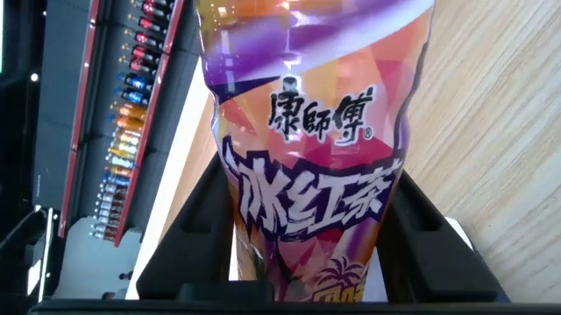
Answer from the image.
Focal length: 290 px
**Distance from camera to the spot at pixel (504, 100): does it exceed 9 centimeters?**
Yes.

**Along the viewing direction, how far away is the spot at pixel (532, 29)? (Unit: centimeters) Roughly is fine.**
18 centimeters.

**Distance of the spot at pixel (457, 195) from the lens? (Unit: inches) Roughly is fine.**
8 inches from the camera.

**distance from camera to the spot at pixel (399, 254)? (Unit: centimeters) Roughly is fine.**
Its depth is about 8 centimeters.

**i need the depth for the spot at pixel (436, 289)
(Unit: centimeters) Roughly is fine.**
Depth: 7 centimeters.

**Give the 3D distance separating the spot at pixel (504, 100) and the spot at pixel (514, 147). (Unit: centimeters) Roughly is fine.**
Somewhere around 3 centimeters.

